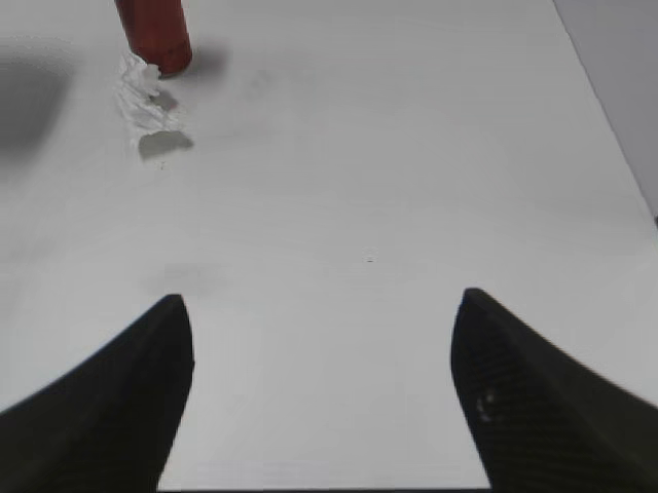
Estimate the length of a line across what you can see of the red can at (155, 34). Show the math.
Real span: about 5.4 cm
Edge pixels: (128, 40), (186, 28)
Apparent span = sqrt((186 - 128)^2 + (40 - 28)^2) = 59 px
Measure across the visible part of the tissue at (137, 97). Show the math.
Real span: about 3.9 cm
Edge pixels: (117, 105), (159, 89)
Apparent span = sqrt((159 - 117)^2 + (105 - 89)^2) = 45 px
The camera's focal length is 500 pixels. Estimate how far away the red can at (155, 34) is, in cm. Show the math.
Distance from the camera = focal length * real span / apparent span = 500 * 5.4 / 59 = 45.8 cm
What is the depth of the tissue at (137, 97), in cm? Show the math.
Distance from the camera = focal length * real span / apparent span = 500 * 3.9 / 45 = 43.3 cm
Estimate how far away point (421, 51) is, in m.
0.529
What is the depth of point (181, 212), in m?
0.405
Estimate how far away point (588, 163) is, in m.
0.448
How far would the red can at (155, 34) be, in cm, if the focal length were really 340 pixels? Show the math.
Distance from the camera = focal length * real span / apparent span = 340 * 5.4 / 59 = 31.1 cm
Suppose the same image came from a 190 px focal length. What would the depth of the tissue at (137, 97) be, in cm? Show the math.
Distance from the camera = focal length * real span / apparent span = 190 * 3.9 / 45 = 16.5 cm
